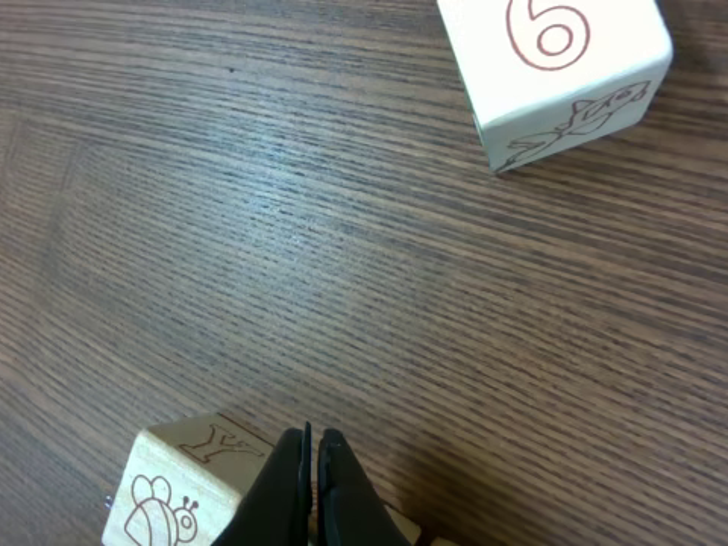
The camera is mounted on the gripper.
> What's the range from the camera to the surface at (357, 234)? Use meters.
0.127 meters
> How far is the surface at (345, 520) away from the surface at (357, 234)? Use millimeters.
78 millimeters
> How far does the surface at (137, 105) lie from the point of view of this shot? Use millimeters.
157 millimeters
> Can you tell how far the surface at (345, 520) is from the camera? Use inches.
2.4 inches
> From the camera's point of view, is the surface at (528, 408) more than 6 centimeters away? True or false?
true
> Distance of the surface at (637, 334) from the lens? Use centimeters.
10.6 centimeters
